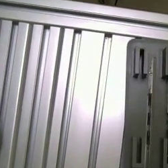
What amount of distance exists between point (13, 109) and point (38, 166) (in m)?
0.077

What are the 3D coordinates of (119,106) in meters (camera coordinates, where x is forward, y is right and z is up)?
(0.330, 0.044, -0.028)

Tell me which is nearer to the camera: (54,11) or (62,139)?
(62,139)

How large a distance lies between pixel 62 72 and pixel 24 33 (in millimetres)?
68

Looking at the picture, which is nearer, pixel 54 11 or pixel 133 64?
pixel 133 64

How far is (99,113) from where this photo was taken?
0.332 metres

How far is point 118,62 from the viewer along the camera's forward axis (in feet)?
1.108

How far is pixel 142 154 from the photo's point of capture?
11.57 inches

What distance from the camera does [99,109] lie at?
334 mm

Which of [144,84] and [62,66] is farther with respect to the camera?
[62,66]

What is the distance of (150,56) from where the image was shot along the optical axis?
32.6 cm

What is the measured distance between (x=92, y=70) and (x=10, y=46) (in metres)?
0.108

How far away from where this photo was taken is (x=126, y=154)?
1.030 feet

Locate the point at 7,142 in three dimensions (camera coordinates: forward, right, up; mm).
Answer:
(336, -93, -73)

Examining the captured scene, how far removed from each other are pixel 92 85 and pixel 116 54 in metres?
0.051

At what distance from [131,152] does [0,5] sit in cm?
24.7

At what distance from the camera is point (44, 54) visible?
35.0 centimetres

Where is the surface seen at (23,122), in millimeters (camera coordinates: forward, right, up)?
(338, -73, -48)

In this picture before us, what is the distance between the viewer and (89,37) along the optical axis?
1.138 feet

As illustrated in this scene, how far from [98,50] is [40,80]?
3.21 inches

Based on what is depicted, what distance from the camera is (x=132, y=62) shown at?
1.063ft
